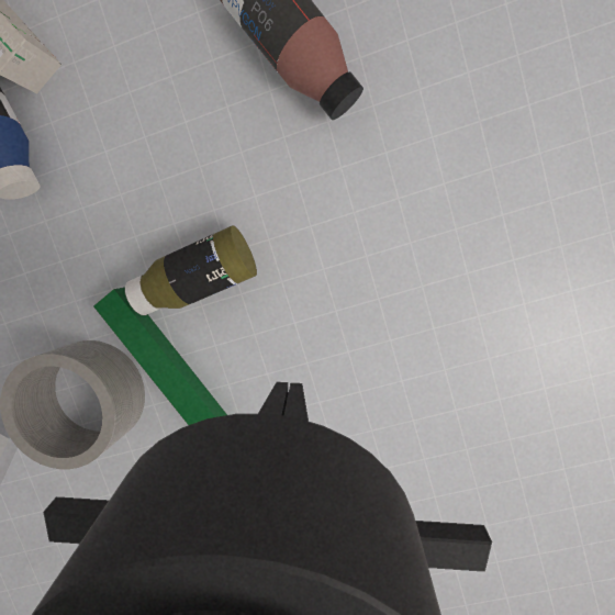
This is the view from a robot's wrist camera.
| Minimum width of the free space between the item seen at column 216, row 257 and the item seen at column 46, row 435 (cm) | 5.1cm |
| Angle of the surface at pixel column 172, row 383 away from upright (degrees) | 90 degrees |
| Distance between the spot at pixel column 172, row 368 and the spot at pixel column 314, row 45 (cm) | 26.0cm |
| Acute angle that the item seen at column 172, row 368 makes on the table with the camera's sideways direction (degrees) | 53 degrees |
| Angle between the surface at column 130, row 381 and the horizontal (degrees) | 90 degrees |
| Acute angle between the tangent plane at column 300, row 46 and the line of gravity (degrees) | 76 degrees |
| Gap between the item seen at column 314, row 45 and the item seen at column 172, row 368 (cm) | 20.8cm |
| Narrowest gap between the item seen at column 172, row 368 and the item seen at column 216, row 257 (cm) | 0.9cm |
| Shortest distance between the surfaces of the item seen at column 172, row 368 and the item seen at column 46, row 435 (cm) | 1.5cm |
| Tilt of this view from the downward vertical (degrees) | 10 degrees |
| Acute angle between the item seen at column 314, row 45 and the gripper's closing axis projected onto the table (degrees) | 47 degrees |
